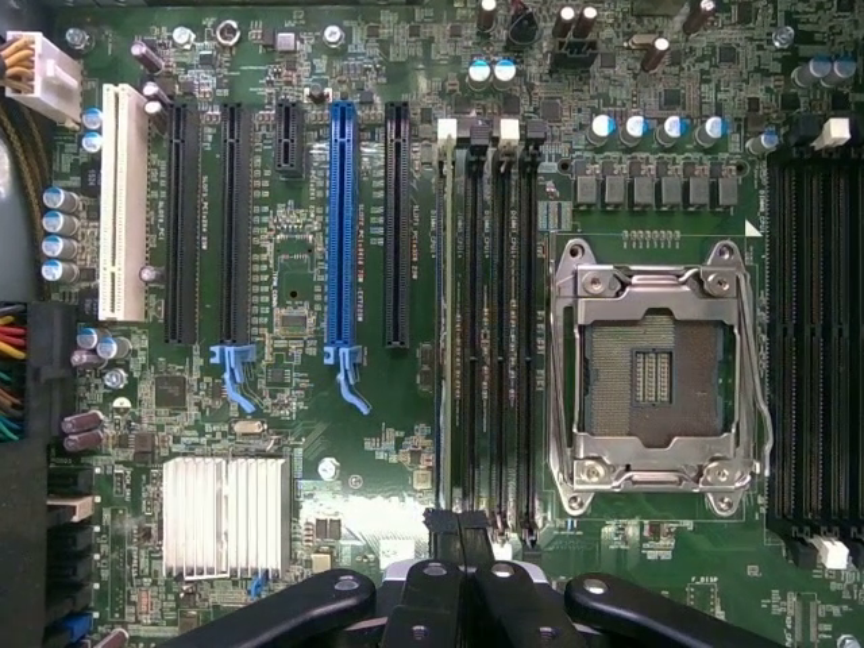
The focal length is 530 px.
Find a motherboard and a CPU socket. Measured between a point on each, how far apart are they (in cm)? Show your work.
Motherboard: at (500, 257), depth ≈ 20.0 cm
CPU socket: at (658, 405), depth ≈ 19.6 cm
Gap across the image ≈ 8.0 cm
Depth gap = 20.0 - 19.6 = 0.4 cm
Distance = √(gap across the image² + depth gap²) = √(8.0² + 0.4²) = 8.0 cm
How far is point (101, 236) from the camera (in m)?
0.190
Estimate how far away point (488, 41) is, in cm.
20.2
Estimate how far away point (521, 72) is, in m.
0.202
